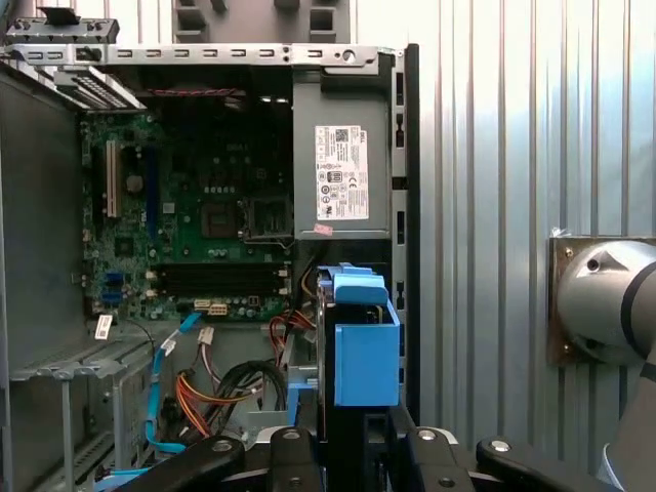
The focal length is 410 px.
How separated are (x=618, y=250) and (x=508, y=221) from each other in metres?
0.122

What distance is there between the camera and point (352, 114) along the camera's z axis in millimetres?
334

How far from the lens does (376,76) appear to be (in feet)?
1.059

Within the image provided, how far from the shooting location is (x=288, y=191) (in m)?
0.462

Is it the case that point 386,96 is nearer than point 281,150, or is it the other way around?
point 386,96

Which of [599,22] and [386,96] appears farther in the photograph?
[599,22]

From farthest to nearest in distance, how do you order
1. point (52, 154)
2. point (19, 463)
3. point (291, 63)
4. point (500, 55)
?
point (500, 55)
point (52, 154)
point (19, 463)
point (291, 63)

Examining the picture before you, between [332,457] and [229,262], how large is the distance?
370 millimetres

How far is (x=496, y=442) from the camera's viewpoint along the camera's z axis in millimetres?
109

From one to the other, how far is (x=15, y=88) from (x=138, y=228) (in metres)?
0.172

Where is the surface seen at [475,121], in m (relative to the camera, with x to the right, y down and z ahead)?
(0.181, -0.160, 0.496)

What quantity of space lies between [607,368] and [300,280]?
0.407 metres

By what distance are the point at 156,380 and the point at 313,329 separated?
170mm

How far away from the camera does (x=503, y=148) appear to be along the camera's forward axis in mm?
498

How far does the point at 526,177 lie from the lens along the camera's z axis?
50.0cm

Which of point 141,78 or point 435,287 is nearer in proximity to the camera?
point 141,78

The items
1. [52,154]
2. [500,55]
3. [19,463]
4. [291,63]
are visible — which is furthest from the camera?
[500,55]

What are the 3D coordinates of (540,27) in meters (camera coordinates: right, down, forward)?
(0.264, -0.278, 0.497)

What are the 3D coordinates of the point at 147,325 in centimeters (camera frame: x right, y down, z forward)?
(-21.3, 8.7, 47.6)

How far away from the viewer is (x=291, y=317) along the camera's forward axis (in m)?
0.442

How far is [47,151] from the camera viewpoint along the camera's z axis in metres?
0.409

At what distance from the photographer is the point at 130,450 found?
0.368 m

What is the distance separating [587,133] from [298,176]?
39.7 cm
